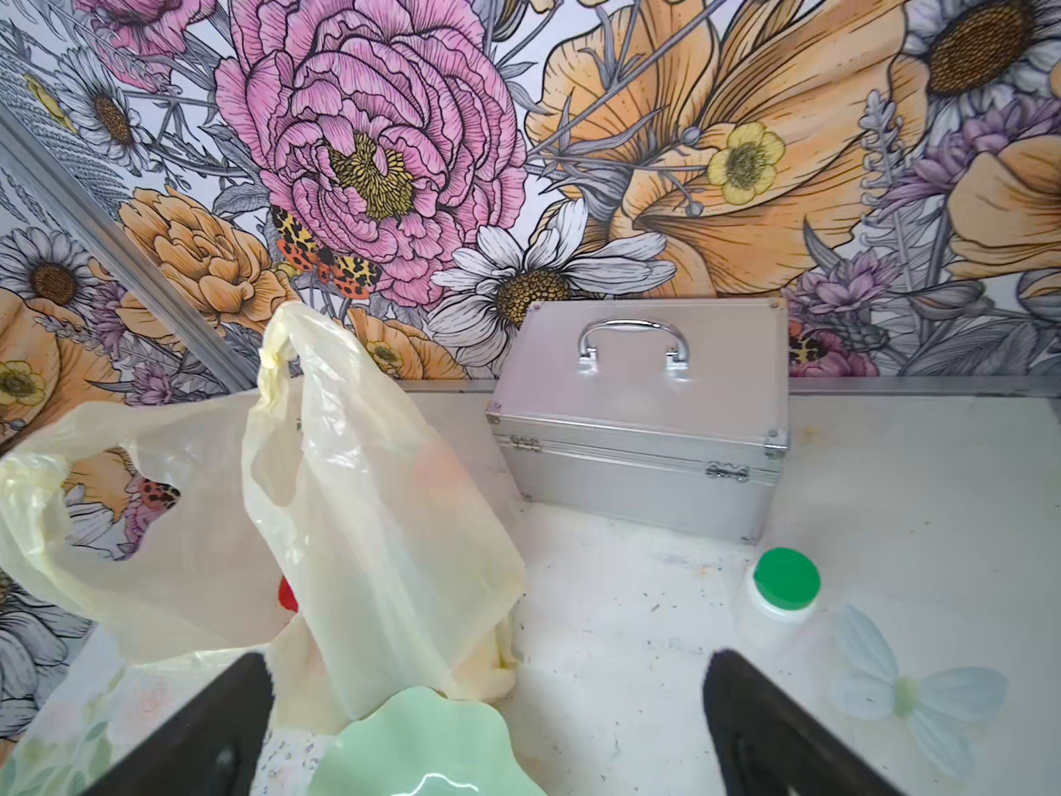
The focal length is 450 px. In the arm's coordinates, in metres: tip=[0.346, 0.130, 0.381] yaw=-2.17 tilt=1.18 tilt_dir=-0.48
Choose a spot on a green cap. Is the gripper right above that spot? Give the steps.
Green cap: at (785, 576)
Where the gripper would land: (614, 784)
Offset right in the picture ≈ 0.152 m
Offset up in the picture ≈ 0.106 m
Picture right, in the arm's axes = (cos(yaw), sin(yaw)) = (cos(-2.17), sin(-2.17)) = (-0.564, -0.826)
Picture up, in the arm's axes = (-sin(yaw), cos(yaw)) = (0.826, -0.564)
Move = offset right * picture right + offset up * picture up = 0.152 * (-0.564, -0.826) + 0.106 * (0.826, -0.564) = (0.002, -0.185) m
Goal = tip + move = (0.346, 0.130) + (0.002, -0.185) = (0.348, -0.055) m
Distance to move = sqrt(0.002^2 + (-0.185)^2) = 0.185 m
Lined up (within 0.02 m)? 0.185 >= 0.02, so no
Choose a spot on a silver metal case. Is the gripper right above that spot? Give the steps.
Silver metal case: at (639, 426)
Where the gripper would land: (614, 784)
Offset right in the picture ≈ 0.074 m
Offset up in the picture ≈ 0.215 m
Picture right, in the arm's axes = (cos(yaw), sin(yaw)) = (cos(-2.17), sin(-2.17)) = (-0.564, -0.826)
Picture up, in the arm's axes = (-sin(yaw), cos(yaw)) = (0.826, -0.564)
Move = offset right * picture right + offset up * picture up = 0.074 * (-0.564, -0.826) + 0.215 * (0.826, -0.564) = (0.136, -0.182) m
Goal = tip + move = (0.346, 0.130) + (0.136, -0.182) = (0.482, -0.052) m
Distance to move = sqrt(0.136^2 + (-0.182)^2) = 0.227 m
Lined up (within 0.02 m)? 0.227 >= 0.02, so no
